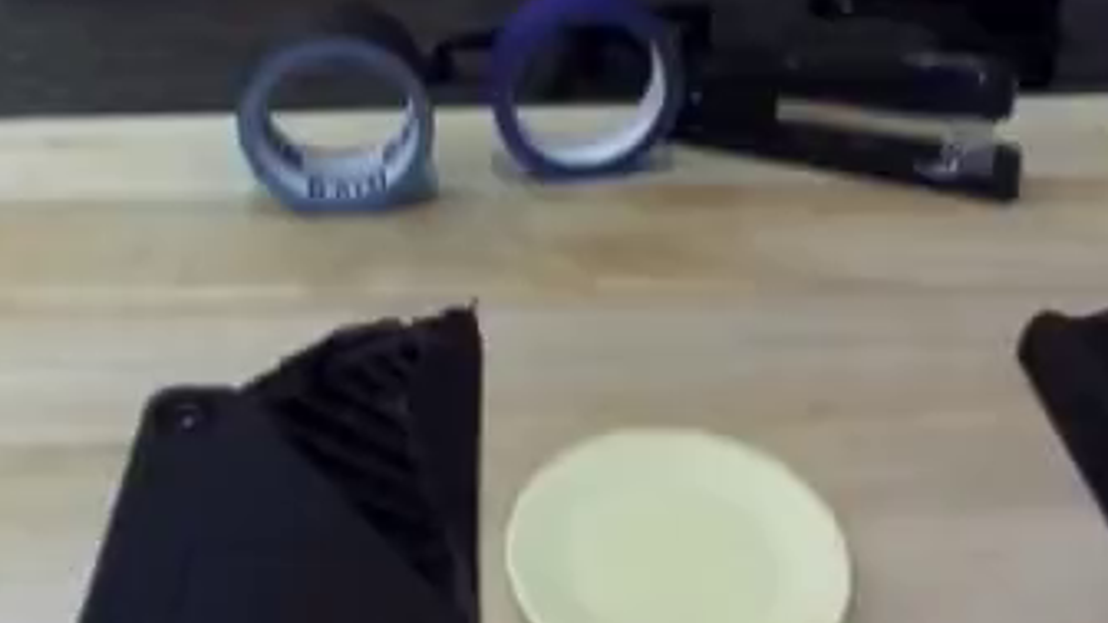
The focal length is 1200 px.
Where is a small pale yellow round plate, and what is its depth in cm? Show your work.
Location: (680, 548)
Edges: (502, 550), (845, 550)
Size in the image = 845 - 502 = 343 px
Actual size ≈ 11.6 cm
Distance from the camera = focal length * actual size / size in the image = 1200 * 11.6 / 343 = 40.6 cm
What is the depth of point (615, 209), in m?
0.600
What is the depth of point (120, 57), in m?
2.826
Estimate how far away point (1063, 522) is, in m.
0.426
